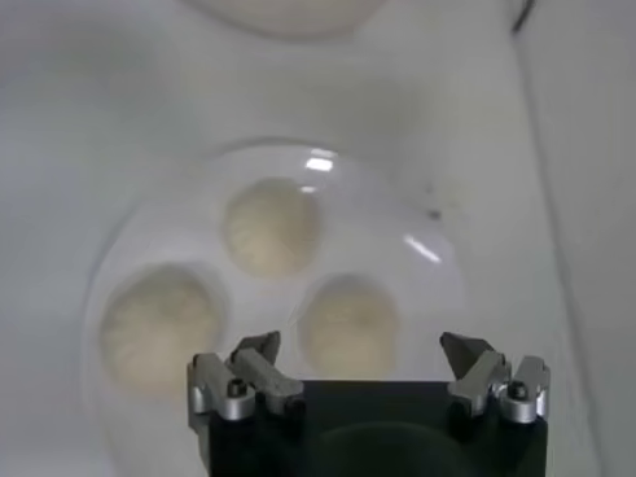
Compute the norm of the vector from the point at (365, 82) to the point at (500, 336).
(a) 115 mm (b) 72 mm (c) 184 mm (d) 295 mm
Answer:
(d) 295 mm
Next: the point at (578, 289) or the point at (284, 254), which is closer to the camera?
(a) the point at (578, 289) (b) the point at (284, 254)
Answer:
(b) the point at (284, 254)
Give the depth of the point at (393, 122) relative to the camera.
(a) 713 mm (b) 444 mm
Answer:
(b) 444 mm
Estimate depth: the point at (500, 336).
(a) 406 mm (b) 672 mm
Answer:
(a) 406 mm
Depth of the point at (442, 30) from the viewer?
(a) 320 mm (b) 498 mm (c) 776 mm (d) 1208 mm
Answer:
(b) 498 mm
